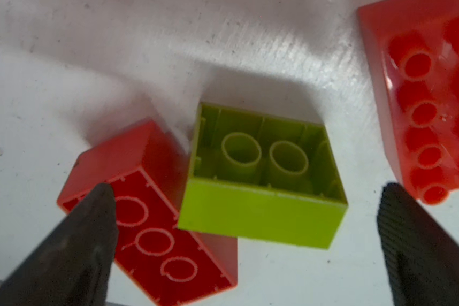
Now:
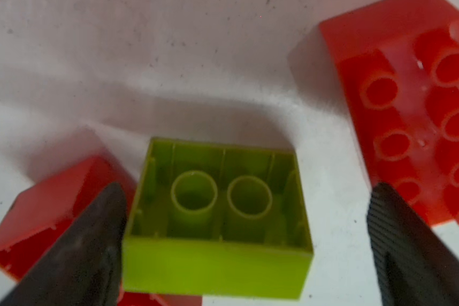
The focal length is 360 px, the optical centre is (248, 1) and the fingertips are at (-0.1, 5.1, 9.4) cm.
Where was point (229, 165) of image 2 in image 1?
[267, 132]
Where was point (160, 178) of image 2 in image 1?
[210, 142]
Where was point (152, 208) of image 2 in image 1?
[209, 156]
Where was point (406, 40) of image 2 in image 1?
[439, 22]
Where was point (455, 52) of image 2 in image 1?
out of view
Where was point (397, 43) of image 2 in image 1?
[431, 25]
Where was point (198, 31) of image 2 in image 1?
[251, 12]
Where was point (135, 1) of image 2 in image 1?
out of view
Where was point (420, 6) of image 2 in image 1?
out of view
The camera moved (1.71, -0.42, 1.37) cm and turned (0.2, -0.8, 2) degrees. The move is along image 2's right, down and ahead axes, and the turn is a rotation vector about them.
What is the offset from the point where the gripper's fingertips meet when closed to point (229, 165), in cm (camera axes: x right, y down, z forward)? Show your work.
Same point in image 1: (267, 132)
Lens distortion: small
Corrected for the turn = (267, 132) rotated by (-0.2, 0.8, -2) degrees = (277, 133)
Disparity in x = 277 - 229 = 48 px
Pixels from centre = 277 - 248 = 29 px
Depth = (focal length × move right - pixels from centre × move ahead) / disparity = (360 × 1.71 - 29 × 1.37) / 48 = (615.6 - 39.73) / 48 = 575.87 / 48 = 12.0 cm
Right of the camera ≈ -0.6 cm
Down from the camera ≈ 5.1 cm
From the fingertips = (right, down, depth) - fingertips = (-0.6, 5.1, 12.0) - (-0.1, 5.1, 9.4) = (-0.5, 0.0, 2.6) cm
If I closed now, would that point be between the fingertips? no
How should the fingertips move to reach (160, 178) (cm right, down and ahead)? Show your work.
Same point in image 1: (210, 142)
Lens distortion: small
Corrected for the turn = (210, 142) rotated by (-0.2, 0.8, -2) degrees = (220, 144)
Disparity in x = 220 - 160 = 60 px
Pixels from centre = 220 - 248 = -28 px
Depth = (focal length × move right - pixels from centre × move ahead) / disparity = (360 × 1.71 - (-28) × 1.37) / 60 = (615.6 - (-38.36)) / 60 = 653.96 / 60 = 10.9 cm
Right of the camera ≈ -2.7 cm
Down from the camera ≈ 5.0 cm
From the fingertips = (right, down, depth) - fingertips = (-2.7, 5.0, 10.9) - (-0.1, 5.1, 9.4) = (-2.6, -0.1, 1.5) cm
If I closed now, would that point be between the fingertips? maybe
